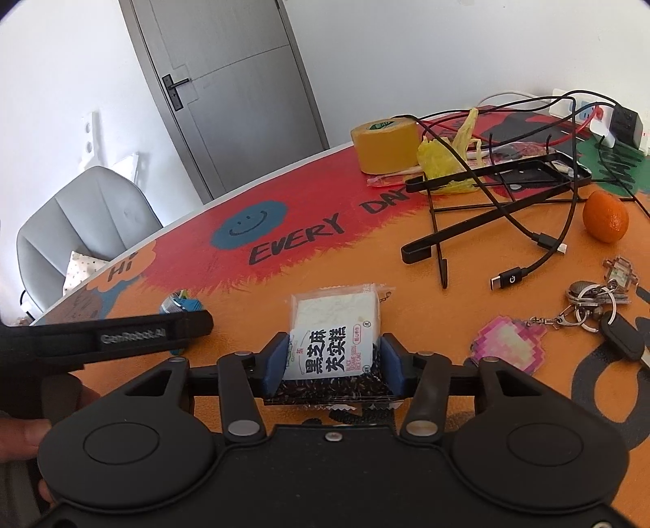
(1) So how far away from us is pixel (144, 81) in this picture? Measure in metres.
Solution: Its depth is about 1.238 meters.
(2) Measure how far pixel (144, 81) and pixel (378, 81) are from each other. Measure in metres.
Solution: Approximately 1.331 meters.
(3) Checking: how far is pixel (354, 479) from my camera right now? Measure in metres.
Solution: The depth is 0.043 meters.
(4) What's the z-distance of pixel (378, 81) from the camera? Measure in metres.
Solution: Approximately 0.966 meters.
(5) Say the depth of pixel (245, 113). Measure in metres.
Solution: The camera is 1.606 meters from pixel (245, 113).
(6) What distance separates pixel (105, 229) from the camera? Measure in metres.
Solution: Around 0.733 meters.
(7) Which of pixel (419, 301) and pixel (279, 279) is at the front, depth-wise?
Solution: Looks like pixel (419, 301).
